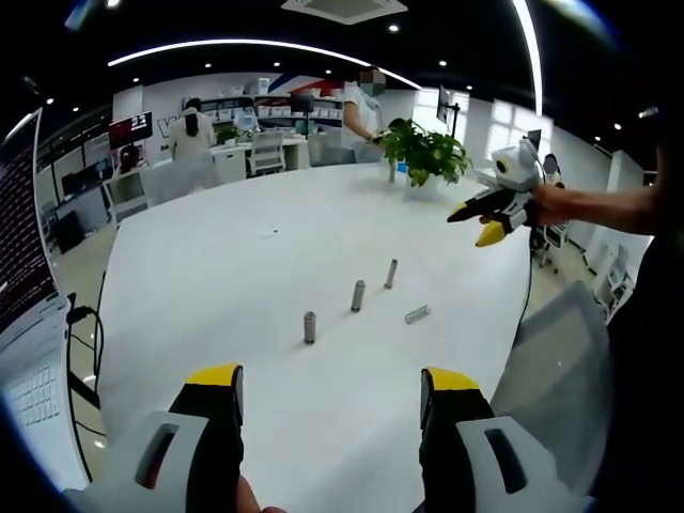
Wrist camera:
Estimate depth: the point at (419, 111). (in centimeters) The point at (419, 111) sits about 478.5 centimeters away.
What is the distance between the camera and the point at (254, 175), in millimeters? Looks like 2747 millimeters.
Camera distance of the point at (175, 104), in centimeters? It's 310.5 centimeters away.
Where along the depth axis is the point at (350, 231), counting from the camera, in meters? Estimated at 0.588 meters.
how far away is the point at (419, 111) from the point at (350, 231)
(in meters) approx 6.279 meters
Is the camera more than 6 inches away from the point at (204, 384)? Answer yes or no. no
